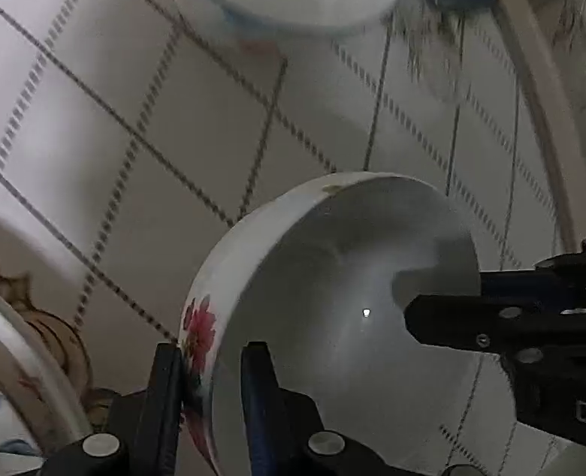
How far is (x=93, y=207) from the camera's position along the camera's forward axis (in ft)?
0.652

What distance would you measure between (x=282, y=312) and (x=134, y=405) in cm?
9.1

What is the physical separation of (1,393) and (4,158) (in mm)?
110

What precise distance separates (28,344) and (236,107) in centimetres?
15.1

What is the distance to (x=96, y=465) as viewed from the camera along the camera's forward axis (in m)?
0.066

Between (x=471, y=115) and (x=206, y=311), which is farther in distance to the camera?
(x=471, y=115)

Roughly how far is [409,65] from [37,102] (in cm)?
21.8

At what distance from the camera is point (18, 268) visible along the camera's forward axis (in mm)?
184

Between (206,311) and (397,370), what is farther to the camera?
(397,370)

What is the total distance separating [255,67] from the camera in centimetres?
23.3

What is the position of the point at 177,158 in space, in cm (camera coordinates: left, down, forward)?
(5.5, -3.9, 21.5)

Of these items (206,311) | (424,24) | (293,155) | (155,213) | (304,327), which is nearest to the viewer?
(206,311)

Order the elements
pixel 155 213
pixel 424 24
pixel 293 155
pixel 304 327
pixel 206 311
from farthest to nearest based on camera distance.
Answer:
pixel 424 24 → pixel 293 155 → pixel 155 213 → pixel 304 327 → pixel 206 311

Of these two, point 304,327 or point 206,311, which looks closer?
point 206,311

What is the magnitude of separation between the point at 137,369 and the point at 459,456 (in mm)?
213

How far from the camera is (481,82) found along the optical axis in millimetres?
294

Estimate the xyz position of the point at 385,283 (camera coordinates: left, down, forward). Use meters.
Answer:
(-0.039, 0.019, 0.192)

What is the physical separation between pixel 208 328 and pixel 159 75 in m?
0.152

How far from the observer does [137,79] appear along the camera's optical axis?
0.689 feet

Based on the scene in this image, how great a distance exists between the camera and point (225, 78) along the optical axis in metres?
0.227

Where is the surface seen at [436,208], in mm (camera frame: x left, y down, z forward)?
(-55, -11, 170)

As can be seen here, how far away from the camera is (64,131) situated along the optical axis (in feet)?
0.642

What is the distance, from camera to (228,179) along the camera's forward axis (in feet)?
0.733
